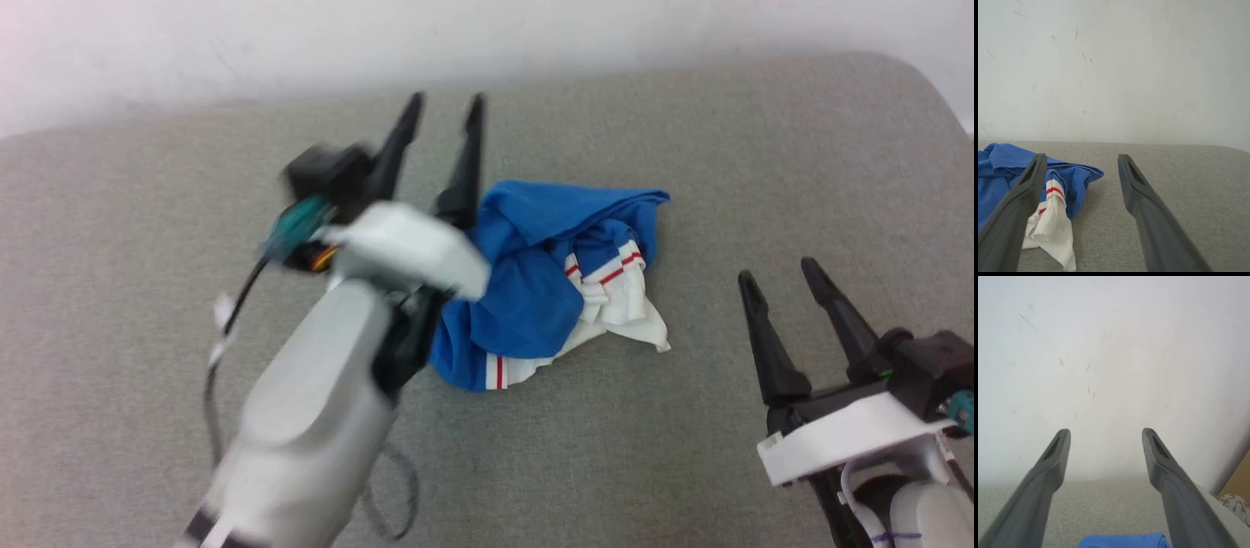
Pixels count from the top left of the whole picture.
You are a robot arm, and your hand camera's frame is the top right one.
how much further back is the point at (1139, 110) compared to the point at (1072, 225)
Give it in mm. Tell me briefly.
Around 308 millimeters, I think.
Does the garment at (985, 184) fall at a range of less than 600 millimeters from the camera? Write 1 for yes and 0 for no.
1
Along the camera's depth axis, how much farther is the point at (1213, 195) than the point at (1097, 248) in mm? Tell me briefly.
It's 103 millimeters deeper.
Determine whether the point at (995, 81) is located at a distance greater than 420 millimeters from the camera. Write 1 for yes and 0 for no.
1
Camera-to-point at (1213, 140) range in mm? Tell me briefly.
It's 616 millimeters away.
So how far away from us is the point at (1194, 194) in this picture in mm? Tell me briefly.
The camera is 344 millimeters from the point at (1194, 194).
Calculate the distance from the garment at (985, 184) to the point at (1213, 195). Give it in mm. Tell me briefly.
Somewhere around 362 millimeters.
